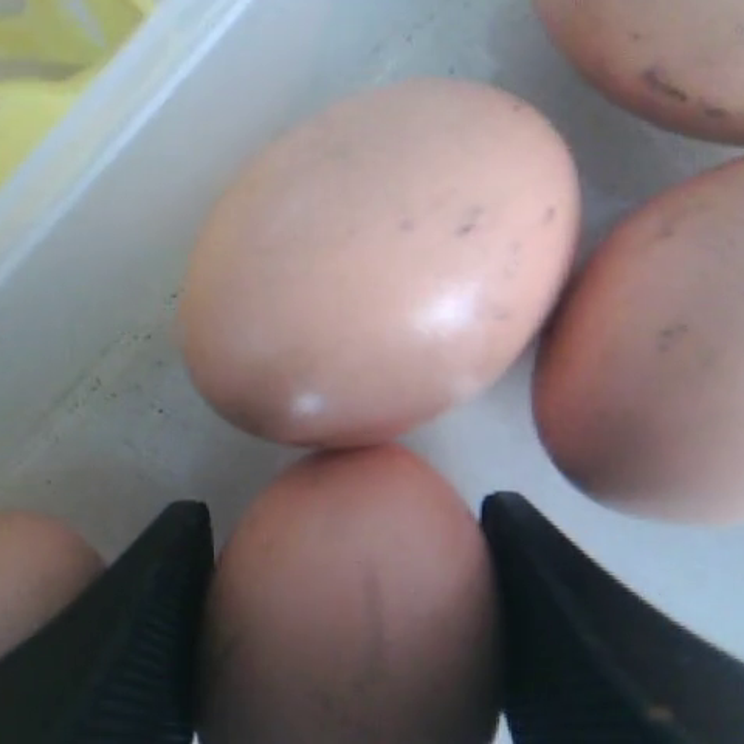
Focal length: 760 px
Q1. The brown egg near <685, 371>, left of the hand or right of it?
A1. Right

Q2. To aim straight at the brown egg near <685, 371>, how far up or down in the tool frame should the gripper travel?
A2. 4.0cm up

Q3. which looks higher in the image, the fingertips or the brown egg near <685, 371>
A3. The brown egg near <685, 371>

